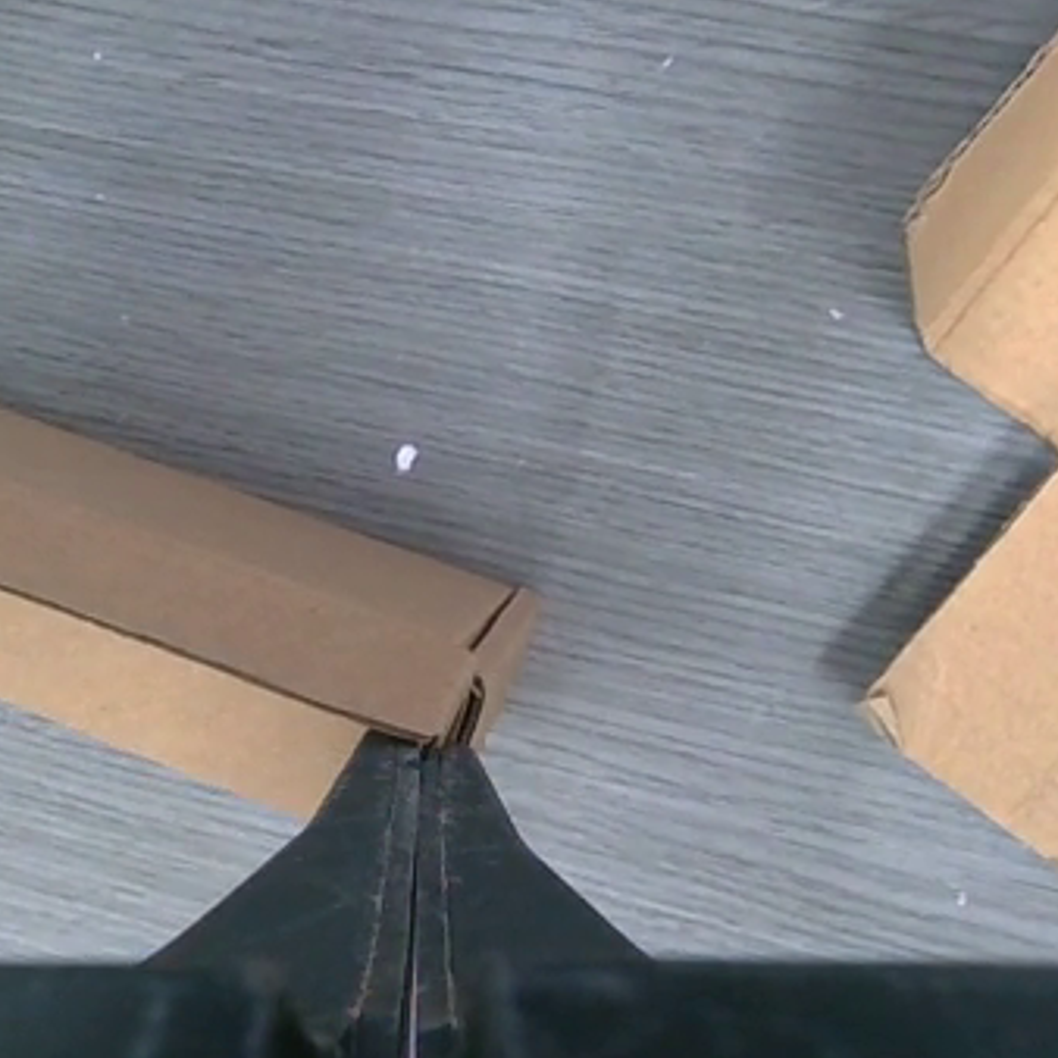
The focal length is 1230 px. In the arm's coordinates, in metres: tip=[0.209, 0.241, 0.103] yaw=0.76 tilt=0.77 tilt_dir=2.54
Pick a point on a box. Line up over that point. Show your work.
Box: at (189, 621)
Going straight down, the gripper lands at: (517, 657)
Gap right in the picture ~ -0.027 m
Gap up in the picture ~ 0.018 m
Picture right, in the arm's axes = (cos(yaw), sin(yaw)) = (cos(0.76), sin(0.76)) = (0.725, 0.689)
Picture up, in the arm's axes = (-sin(yaw), cos(yaw)) = (-0.689, 0.725)
Move = gap right * picture right + gap up * picture up = -0.027 * (0.725, 0.689) + 0.018 * (-0.689, 0.725) = (-0.032, -0.006) m
New position = tip + move = (0.209, 0.241) + (-0.032, -0.006) = (0.177, 0.235) m
Length of the move = sqrt((-0.032)**2 + (-0.006)**2) = 0.033 m
Lined up before the move (within 0.02 m)? 0.033 >= 0.02, so no
